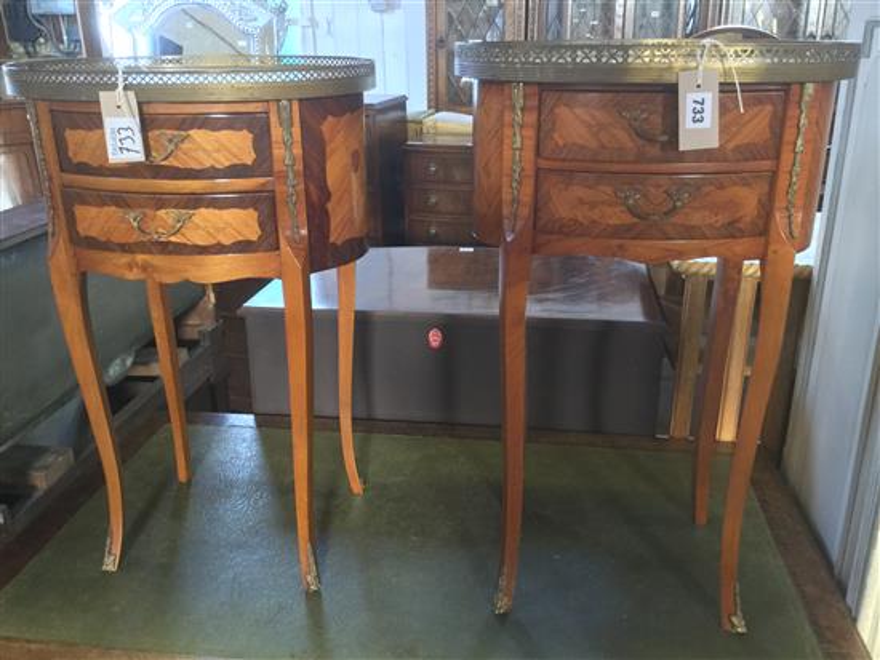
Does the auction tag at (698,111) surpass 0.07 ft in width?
yes
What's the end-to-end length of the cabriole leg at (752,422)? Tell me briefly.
Estimated 1.6 ft.
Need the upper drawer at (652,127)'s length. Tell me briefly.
My estimate is 0.9 ft.
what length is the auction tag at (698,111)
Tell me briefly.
About 0.3 ft.
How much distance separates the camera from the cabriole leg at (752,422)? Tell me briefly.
The depth is 4.9 ft.
